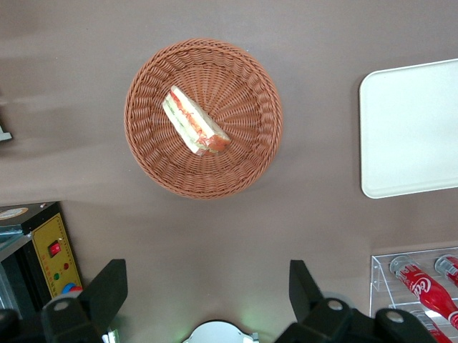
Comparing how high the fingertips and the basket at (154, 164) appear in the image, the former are lower.
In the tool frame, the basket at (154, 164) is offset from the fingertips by 14 cm left, 1 cm up and 39 cm forward.
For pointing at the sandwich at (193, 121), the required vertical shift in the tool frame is up.
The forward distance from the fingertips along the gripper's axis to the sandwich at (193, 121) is 32 cm.
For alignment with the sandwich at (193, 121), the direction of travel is left.
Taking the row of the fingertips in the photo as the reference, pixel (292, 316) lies below it.
